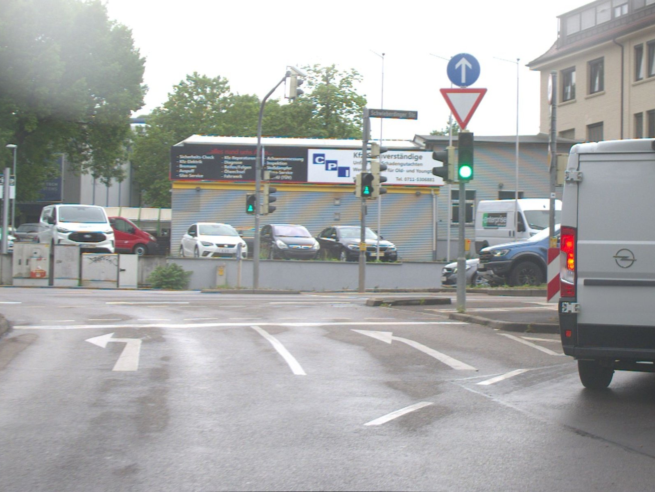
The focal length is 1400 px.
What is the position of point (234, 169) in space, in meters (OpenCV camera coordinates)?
(-4.26, -3.48, 64.06)

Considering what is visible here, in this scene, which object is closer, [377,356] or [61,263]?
[377,356]

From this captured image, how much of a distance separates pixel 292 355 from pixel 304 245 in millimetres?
32376

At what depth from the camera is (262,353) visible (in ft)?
49.7

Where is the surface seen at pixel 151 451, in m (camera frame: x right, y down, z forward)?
(-1.09, 1.26, 8.68)

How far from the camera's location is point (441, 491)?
25.3ft

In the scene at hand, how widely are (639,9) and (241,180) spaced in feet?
67.1

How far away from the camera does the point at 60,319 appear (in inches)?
797

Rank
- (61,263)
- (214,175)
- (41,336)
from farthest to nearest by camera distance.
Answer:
(214,175)
(61,263)
(41,336)

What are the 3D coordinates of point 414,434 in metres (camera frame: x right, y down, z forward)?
(0.61, 1.31, 9.81)

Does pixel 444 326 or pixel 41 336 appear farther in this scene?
pixel 444 326

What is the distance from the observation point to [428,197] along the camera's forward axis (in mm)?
64432

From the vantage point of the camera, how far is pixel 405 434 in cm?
984

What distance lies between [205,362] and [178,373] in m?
1.27

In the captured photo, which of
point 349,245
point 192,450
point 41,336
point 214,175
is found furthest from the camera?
point 214,175

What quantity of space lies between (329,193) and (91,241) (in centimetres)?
2047

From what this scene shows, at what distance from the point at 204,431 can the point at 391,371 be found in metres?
4.35

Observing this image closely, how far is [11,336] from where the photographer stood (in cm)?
1645

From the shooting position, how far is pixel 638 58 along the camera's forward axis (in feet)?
215

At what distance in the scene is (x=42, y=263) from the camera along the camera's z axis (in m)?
44.2

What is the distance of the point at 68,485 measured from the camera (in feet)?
25.1

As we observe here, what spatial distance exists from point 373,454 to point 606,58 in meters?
62.4

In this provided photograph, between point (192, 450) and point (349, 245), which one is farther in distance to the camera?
point (349, 245)
